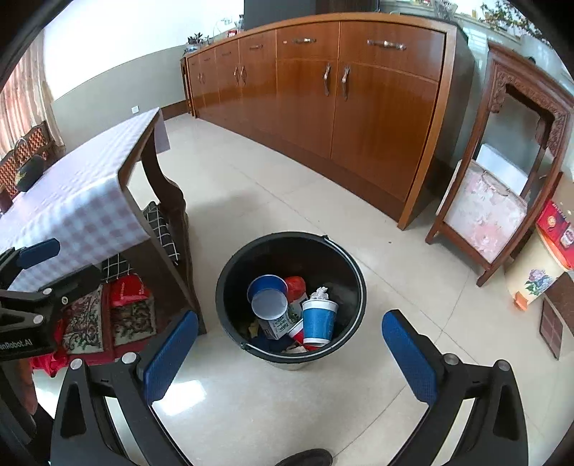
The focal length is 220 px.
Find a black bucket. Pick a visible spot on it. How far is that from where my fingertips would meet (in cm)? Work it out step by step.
Where the fingertips would meet: pixel (291, 307), depth ≈ 12.9 cm
Black bucket: pixel (309, 256), depth ≈ 43.6 cm
Forward = object depth - fingertip depth = 43.6 - 12.9 = 30.7 cm
Right of the fingertips ≈ 4.0 cm
Down from the fingertips ≈ -1.8 cm
Distance = √(forward² + right² + down²) = √(30.7² + 4.0² + (-1.8)²) = 31.0 cm
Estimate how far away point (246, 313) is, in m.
0.443
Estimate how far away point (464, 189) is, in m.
0.524
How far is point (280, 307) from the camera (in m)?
0.404
